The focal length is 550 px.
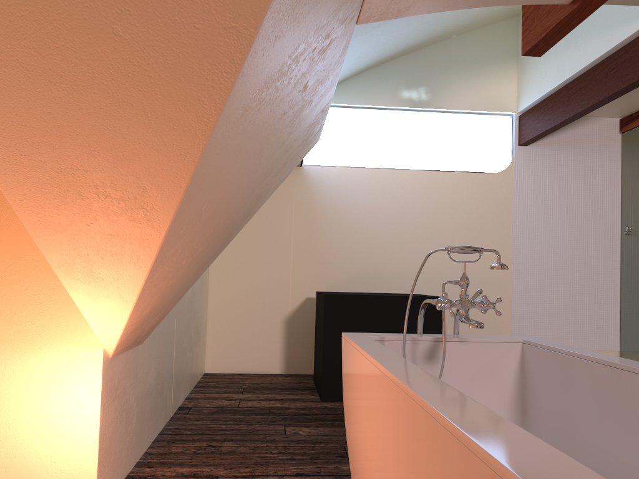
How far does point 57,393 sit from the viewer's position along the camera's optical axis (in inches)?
78.1

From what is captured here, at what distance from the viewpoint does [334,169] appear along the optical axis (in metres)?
5.15

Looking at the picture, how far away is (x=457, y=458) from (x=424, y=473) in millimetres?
209

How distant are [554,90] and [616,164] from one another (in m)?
1.23

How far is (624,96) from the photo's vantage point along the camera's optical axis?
480 cm

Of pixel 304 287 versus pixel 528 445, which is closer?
pixel 528 445

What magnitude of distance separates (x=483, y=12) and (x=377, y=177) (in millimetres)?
1753

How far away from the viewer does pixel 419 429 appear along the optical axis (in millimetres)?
1057

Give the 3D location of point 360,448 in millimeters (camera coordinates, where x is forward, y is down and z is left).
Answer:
(1814, 614, -134)

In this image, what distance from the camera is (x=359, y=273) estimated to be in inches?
201

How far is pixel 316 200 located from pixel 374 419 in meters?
3.73

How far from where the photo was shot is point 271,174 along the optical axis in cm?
215

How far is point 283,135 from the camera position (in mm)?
1758

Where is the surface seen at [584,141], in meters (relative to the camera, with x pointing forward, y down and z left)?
(5.35, -1.16, -2.56)

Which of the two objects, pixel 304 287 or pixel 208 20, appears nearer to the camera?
pixel 208 20

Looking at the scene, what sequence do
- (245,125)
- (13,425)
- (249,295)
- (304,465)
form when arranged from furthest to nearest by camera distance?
(249,295) > (304,465) > (13,425) > (245,125)

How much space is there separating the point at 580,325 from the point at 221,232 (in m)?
4.31

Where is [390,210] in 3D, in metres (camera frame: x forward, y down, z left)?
(5.16, -0.48, -0.66)

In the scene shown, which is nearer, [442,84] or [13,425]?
[13,425]

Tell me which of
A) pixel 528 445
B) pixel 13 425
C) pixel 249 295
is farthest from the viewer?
pixel 249 295

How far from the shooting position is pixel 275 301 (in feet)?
16.6

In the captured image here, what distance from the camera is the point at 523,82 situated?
521cm

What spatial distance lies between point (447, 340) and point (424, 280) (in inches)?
118
